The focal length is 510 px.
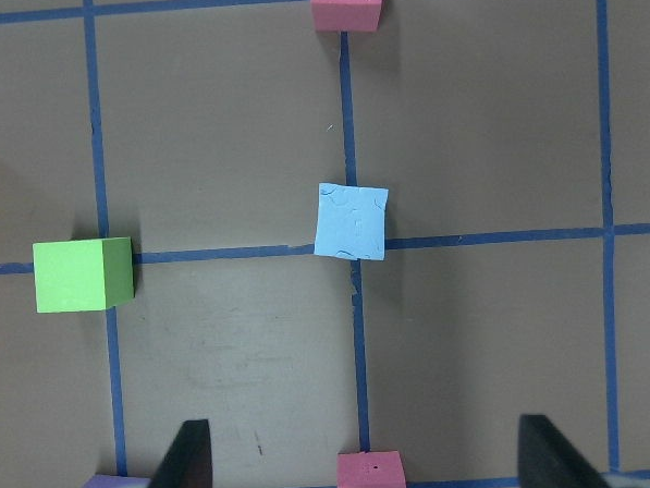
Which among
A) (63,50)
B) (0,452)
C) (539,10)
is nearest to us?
(539,10)

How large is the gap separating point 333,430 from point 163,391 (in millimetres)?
175

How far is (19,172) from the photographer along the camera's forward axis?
50.1 cm

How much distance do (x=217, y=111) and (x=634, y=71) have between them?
15.25 inches

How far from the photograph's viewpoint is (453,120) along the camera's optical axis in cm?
47.3

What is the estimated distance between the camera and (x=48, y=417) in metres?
0.52

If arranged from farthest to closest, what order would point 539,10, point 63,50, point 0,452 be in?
point 0,452 → point 63,50 → point 539,10

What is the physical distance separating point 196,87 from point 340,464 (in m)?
0.39

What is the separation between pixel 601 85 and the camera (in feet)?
1.54

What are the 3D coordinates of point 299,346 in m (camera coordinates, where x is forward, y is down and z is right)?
(0.507, 0.102, -0.025)

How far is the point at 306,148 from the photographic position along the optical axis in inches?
19.10

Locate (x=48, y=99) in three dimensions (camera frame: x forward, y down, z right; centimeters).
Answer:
(49.3, -14.0, -26.8)

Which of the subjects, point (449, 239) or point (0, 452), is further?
point (0, 452)

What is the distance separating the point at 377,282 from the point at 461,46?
0.764 ft

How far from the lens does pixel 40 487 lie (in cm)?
52.8

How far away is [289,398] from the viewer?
51.1cm

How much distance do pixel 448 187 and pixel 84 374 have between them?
0.41m

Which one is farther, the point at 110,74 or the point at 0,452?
the point at 0,452

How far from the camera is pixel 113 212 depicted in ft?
1.65

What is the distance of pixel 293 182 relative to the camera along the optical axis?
0.49 m

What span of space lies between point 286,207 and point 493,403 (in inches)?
11.07

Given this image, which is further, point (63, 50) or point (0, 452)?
point (0, 452)

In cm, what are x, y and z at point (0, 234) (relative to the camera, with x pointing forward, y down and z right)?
(50.7, -0.9, -32.3)
